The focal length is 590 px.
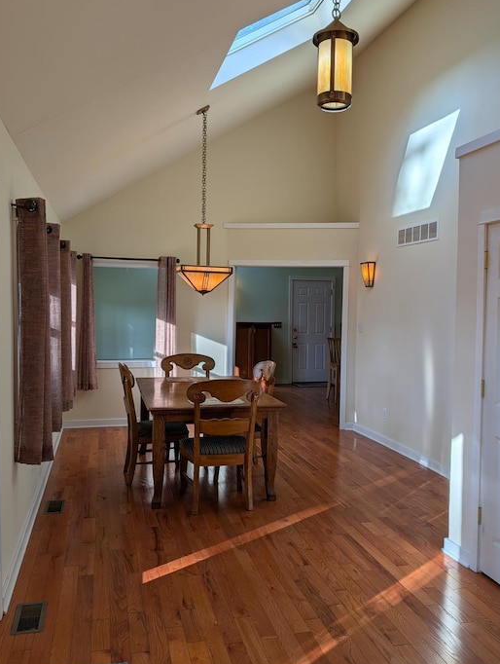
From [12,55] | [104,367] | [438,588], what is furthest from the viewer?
[104,367]

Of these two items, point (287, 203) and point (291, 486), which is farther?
point (287, 203)

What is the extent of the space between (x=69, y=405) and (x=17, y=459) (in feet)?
8.71

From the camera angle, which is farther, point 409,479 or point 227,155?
point 227,155

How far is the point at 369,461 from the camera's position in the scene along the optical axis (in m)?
5.69

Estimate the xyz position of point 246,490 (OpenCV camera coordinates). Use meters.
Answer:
(-0.02, 1.15, 4.30)

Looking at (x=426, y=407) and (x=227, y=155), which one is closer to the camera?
(x=426, y=407)

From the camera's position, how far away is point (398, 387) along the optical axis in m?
6.11

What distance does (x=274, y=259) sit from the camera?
7.21m

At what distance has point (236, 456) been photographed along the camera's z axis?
14.1ft

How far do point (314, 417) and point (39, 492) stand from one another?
432 centimetres

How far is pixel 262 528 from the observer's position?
156 inches

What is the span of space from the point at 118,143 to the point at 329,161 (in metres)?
3.95

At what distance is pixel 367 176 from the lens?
6.90m

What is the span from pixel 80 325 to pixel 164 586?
426 centimetres

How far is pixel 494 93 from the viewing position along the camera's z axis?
4.64 m

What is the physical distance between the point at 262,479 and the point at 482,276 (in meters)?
2.71

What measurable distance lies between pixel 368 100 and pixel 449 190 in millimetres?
2325

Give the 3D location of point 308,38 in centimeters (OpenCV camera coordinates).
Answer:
(52, -257, 507)

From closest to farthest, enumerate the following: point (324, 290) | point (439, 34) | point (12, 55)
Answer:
point (12, 55), point (439, 34), point (324, 290)

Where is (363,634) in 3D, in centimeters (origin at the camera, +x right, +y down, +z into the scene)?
(51, 137, 265)

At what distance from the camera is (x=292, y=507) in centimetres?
436

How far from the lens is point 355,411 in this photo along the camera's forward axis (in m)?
7.15
